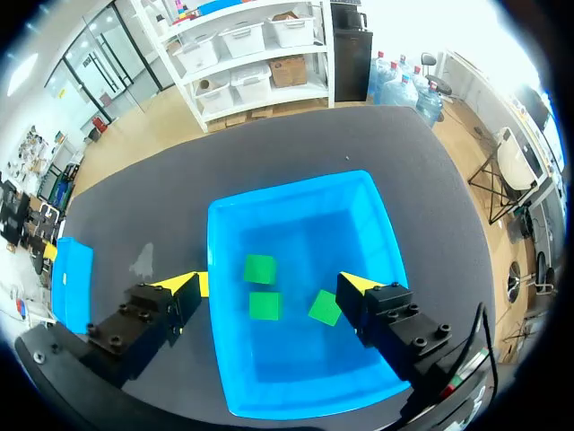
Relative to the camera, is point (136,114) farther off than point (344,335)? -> Yes
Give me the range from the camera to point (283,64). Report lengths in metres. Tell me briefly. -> Point (283,64) has a depth from the camera of 1.132 m.
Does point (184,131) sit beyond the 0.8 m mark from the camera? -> Yes
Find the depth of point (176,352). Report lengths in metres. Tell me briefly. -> Seen from the camera, point (176,352) lies at a depth of 0.186 m.
